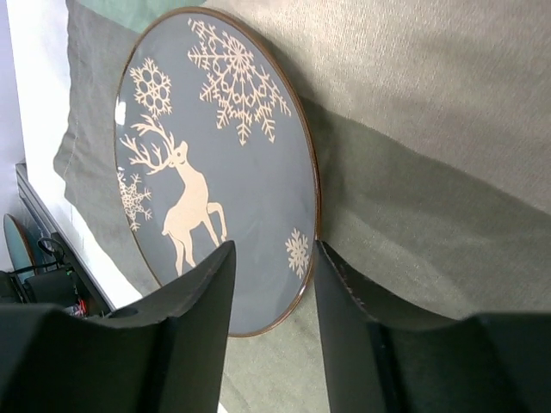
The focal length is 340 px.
gap fingertips the grey plate at pixel 215,157: 10.6 cm
